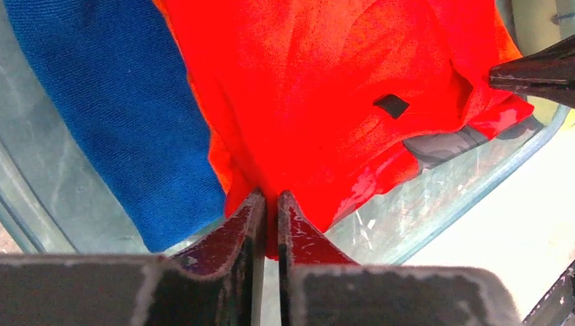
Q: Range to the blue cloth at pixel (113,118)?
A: Roughly 17.7 centimeters from the viewpoint.
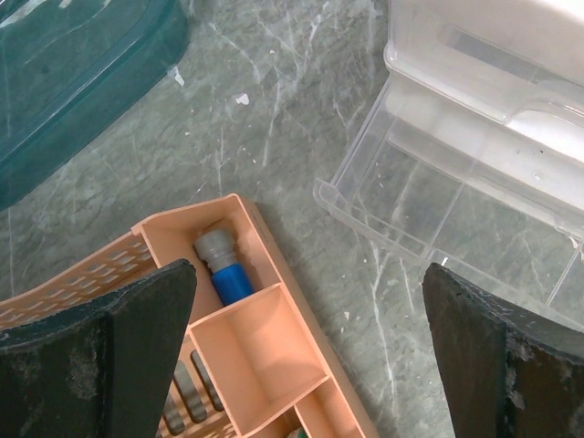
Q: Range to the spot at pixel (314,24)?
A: Roughly 37.4 centimeters from the viewpoint.
